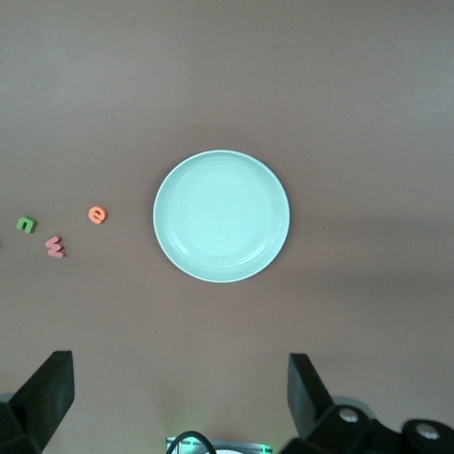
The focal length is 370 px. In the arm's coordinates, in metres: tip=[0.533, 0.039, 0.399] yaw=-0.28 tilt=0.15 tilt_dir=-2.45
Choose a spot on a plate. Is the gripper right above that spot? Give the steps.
Plate: pixel (221, 210)
Where the gripper would land: (220, 205)
Offset right in the image ≈ 0.001 m
Offset up in the image ≈ -0.008 m
Image right, in the arm's axes = (cos(yaw), sin(yaw)) = (cos(-0.28), sin(-0.28)) = (0.961, -0.276)
Image up, in the arm's axes = (-sin(yaw), cos(yaw)) = (0.276, 0.961)
Move = offset right * image right + offset up * image up = 0.001 * (0.961, -0.276) + (-0.008) * (0.276, 0.961) = (-0.001, -0.008) m
Target = tip + move = (0.533, 0.039) + (-0.001, -0.008) = (0.532, 0.031) m
Distance to move = sqrt((-0.001)^2 + (-0.008)^2) = 0.008 m
Lined up (within 0.02 m)? 0.008 < 0.02, so yes
